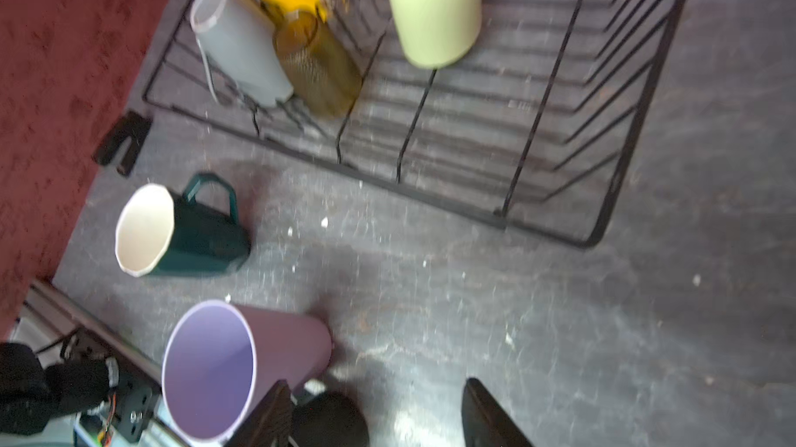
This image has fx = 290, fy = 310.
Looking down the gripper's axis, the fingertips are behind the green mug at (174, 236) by 7.0 in.
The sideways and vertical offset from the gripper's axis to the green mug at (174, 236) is 7.3 in left and 1.4 in down.
